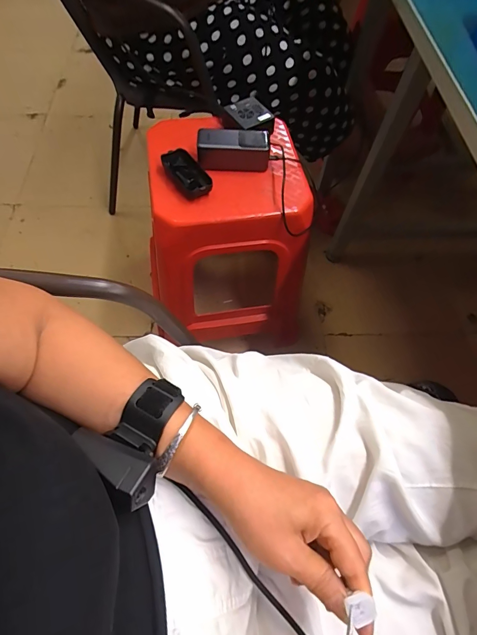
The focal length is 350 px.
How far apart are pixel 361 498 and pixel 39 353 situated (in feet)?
1.003

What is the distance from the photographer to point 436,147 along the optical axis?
1206mm

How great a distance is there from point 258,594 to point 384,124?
869 mm

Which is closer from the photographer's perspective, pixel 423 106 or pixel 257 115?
pixel 257 115

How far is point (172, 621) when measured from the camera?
0.249m

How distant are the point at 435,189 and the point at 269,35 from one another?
0.783 metres

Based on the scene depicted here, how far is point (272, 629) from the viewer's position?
12.09 inches

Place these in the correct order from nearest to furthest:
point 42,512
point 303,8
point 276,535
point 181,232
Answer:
point 42,512 → point 276,535 → point 181,232 → point 303,8

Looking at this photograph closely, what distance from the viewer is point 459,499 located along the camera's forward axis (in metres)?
0.324

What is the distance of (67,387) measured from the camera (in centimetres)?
27.4

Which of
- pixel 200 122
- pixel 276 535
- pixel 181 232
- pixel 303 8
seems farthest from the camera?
pixel 303 8

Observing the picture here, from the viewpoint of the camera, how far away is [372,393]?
0.379 meters

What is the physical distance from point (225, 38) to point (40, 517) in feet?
3.321

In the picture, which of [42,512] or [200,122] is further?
[200,122]

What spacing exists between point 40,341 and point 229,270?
0.923 m

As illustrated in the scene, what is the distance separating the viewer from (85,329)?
29.4 centimetres

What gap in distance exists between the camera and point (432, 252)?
4.143 feet

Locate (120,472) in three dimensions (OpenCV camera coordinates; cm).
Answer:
(-7.9, 10.4, 23.6)

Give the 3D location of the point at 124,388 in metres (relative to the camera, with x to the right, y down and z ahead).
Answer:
(-0.090, 0.056, 0.280)

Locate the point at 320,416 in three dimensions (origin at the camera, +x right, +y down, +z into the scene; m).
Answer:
(0.084, 0.102, 0.362)

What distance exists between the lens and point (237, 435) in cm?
33.8

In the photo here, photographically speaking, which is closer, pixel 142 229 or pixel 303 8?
pixel 303 8

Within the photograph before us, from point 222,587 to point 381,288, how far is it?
1.046 m
